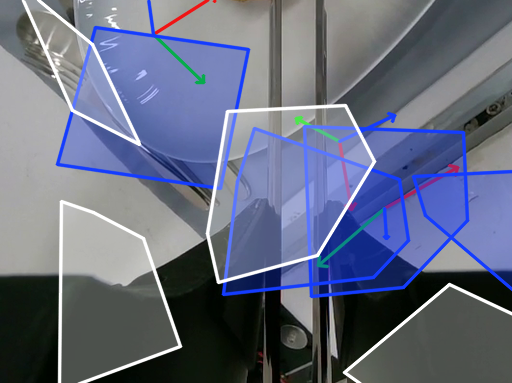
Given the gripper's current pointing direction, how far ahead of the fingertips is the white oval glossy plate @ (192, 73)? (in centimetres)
~14.6cm
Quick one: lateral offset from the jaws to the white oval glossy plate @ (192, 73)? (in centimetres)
8.1cm left
